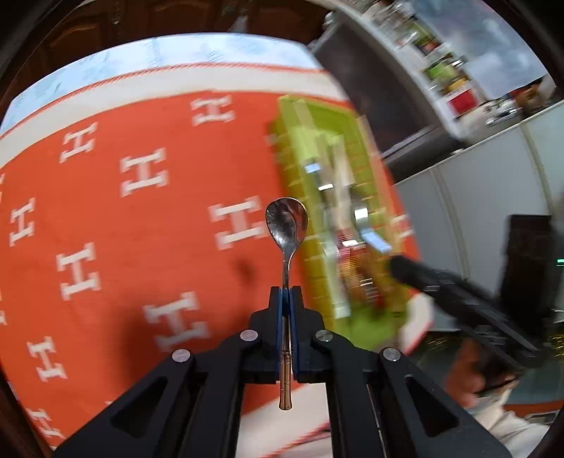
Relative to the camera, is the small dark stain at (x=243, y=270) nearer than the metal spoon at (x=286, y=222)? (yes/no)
No
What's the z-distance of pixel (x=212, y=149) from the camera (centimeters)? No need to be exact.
21
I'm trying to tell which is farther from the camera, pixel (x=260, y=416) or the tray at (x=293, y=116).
tray at (x=293, y=116)
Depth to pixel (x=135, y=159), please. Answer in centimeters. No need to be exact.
17
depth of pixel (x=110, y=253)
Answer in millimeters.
150
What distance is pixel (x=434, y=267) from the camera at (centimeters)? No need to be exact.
59
